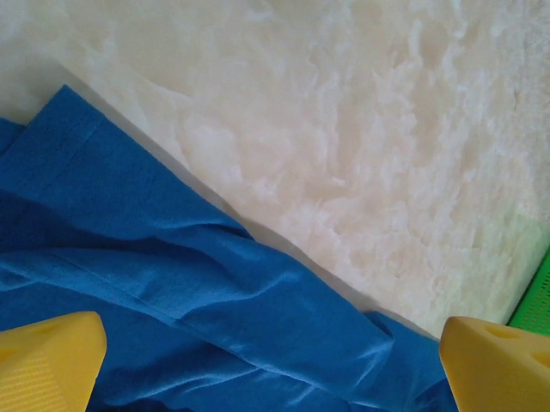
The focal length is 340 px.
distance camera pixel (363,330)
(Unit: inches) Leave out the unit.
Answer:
11
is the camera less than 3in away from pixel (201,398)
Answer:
no
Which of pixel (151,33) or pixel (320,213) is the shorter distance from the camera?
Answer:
pixel (151,33)
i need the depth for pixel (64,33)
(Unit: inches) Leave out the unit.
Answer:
5
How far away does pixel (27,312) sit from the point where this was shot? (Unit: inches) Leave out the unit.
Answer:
6
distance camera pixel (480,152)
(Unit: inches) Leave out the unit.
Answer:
14
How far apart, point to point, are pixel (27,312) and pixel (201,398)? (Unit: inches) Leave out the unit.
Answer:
5
